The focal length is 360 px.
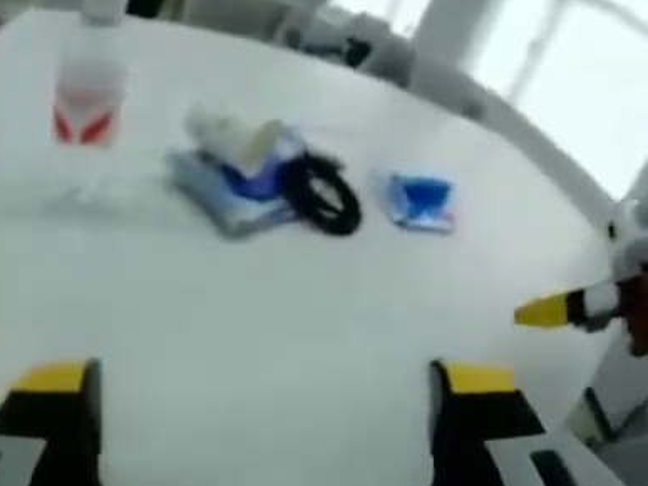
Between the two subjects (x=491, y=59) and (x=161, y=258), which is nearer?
(x=161, y=258)

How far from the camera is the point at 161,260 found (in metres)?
0.252

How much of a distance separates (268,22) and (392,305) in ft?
4.579

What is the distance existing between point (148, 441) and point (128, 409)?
22 mm

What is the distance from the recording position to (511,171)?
3.765 ft

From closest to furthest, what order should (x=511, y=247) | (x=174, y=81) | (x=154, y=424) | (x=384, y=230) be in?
1. (x=154, y=424)
2. (x=384, y=230)
3. (x=174, y=81)
4. (x=511, y=247)

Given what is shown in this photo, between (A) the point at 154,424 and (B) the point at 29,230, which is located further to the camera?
(B) the point at 29,230

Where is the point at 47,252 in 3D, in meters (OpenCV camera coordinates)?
(-0.198, 0.010, 0.201)

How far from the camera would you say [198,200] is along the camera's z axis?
1.049 feet

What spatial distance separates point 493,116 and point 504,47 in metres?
0.579

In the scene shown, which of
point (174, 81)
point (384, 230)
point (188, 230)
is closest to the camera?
point (188, 230)

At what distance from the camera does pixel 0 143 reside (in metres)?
0.237

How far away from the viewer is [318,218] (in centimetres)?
37.1

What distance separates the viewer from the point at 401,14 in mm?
3018

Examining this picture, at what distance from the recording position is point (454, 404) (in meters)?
0.089

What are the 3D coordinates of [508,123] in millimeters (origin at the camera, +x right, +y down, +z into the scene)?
(1411, -841, 2298)

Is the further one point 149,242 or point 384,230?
point 384,230

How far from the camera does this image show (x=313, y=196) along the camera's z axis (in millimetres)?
378

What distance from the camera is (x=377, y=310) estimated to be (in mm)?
326

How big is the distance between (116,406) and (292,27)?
3047mm

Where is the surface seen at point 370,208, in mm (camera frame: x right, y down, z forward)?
(62, -44, 462)

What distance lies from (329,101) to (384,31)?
241.4 centimetres

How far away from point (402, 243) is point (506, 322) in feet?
0.589
